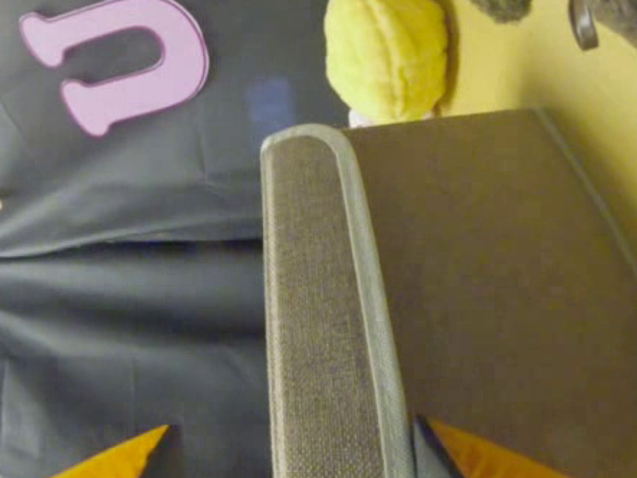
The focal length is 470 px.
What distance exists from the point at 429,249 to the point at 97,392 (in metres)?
1.007

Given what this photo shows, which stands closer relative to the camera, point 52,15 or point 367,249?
point 367,249

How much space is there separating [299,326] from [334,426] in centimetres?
4.1

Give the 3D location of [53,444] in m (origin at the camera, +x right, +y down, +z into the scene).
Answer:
(-0.609, 0.545, 0.873)

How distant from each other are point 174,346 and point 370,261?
0.917 metres

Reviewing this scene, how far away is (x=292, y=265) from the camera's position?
0.574ft

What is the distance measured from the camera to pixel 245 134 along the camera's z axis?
2.933ft

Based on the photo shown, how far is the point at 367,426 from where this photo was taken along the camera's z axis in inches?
5.25

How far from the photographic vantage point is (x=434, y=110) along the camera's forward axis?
0.465 metres

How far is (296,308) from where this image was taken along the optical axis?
16.2 cm

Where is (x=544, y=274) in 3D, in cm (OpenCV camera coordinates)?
(9.7, 1.7, 18.7)

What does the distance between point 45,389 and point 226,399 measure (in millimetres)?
473

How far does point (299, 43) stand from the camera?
2.386 feet

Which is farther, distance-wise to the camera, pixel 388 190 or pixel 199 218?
pixel 199 218

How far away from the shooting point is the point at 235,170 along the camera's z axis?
972mm

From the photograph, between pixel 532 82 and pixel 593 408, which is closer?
pixel 593 408

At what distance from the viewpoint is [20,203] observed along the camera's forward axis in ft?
3.411

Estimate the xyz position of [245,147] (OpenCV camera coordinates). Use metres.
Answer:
(-0.146, -0.210, 0.922)

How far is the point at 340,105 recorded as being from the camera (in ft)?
2.754

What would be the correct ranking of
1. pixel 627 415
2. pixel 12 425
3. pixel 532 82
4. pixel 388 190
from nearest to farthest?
pixel 627 415 → pixel 388 190 → pixel 532 82 → pixel 12 425

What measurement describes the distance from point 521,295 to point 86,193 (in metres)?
1.062

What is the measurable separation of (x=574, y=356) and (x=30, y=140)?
105.3 centimetres

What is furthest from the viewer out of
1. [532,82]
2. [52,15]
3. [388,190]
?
[52,15]
